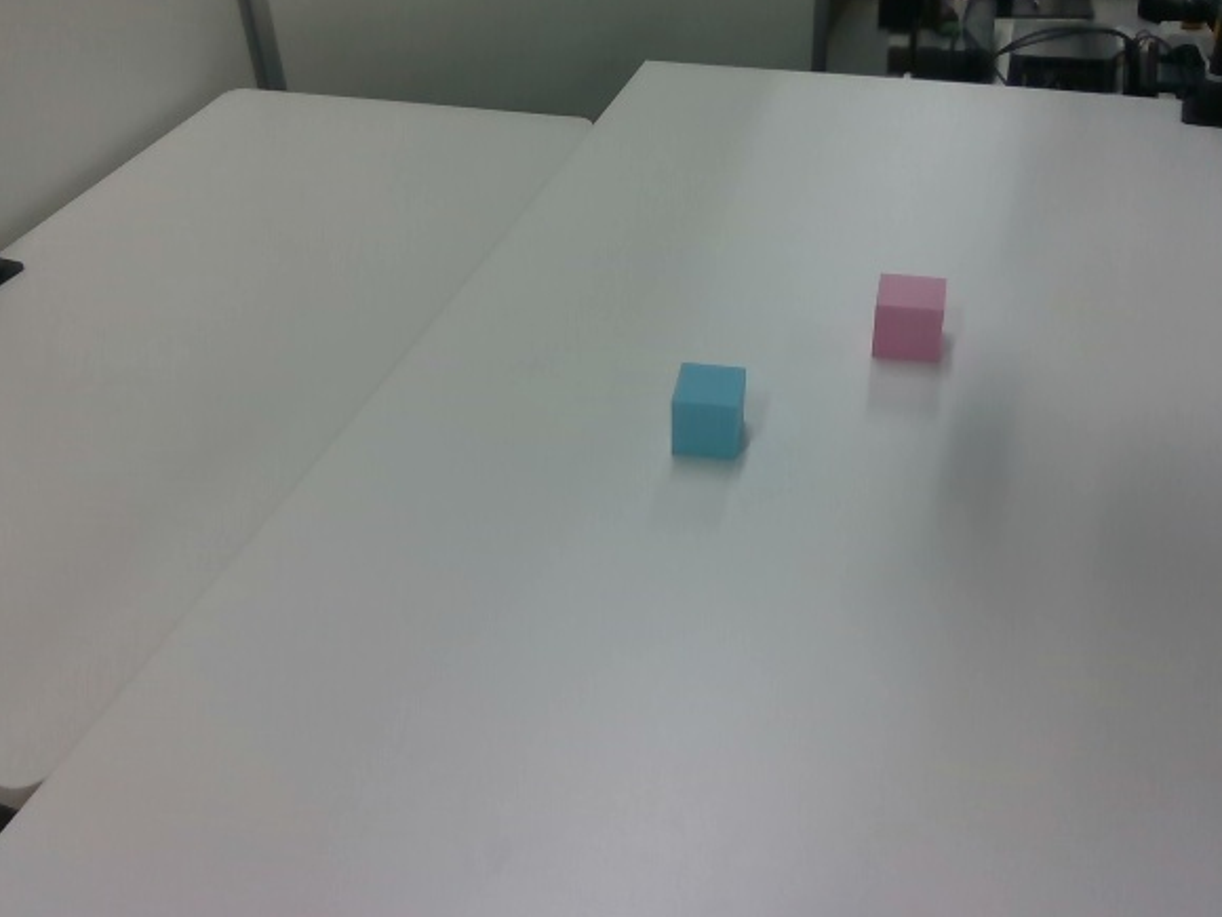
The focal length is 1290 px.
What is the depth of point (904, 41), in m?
1.018
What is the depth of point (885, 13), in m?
0.996
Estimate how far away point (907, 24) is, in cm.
99.1
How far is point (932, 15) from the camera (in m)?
1.098
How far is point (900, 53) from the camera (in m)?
1.026
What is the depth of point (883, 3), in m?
0.990
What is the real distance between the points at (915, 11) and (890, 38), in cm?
2.8
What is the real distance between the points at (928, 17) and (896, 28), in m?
0.123
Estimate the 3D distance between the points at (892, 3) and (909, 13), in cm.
3.2
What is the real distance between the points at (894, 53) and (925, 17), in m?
0.100
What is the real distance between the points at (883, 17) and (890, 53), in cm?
4.1
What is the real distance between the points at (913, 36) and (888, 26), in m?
0.033
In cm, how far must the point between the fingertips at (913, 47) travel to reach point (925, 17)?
4.4
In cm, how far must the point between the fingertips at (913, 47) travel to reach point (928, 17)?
4.4
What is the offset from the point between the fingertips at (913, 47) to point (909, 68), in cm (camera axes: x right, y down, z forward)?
-1.4, 2.8, -3.9
